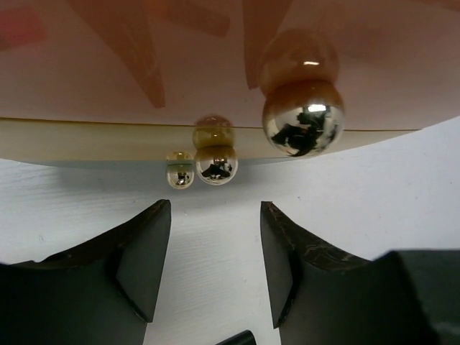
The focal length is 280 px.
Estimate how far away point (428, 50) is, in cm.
6.4
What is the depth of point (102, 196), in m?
0.252
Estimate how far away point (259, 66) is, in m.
0.065
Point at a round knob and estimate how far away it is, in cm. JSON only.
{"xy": [304, 120], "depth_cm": 7.2}
